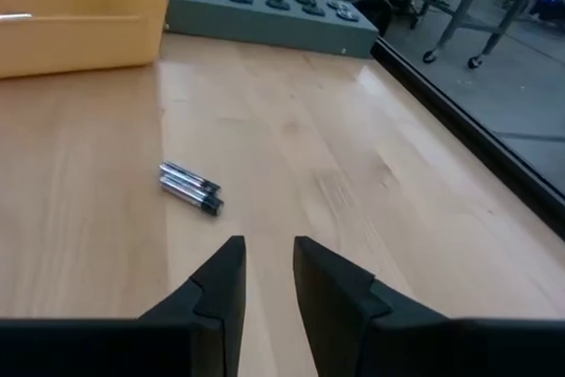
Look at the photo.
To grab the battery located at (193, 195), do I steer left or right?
Left.
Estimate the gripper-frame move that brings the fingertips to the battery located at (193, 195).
3.9 cm left, 2.4 cm down, 10.5 cm forward.
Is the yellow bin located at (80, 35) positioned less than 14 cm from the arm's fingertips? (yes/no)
No.
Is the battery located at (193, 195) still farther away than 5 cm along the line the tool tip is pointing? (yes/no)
Yes.
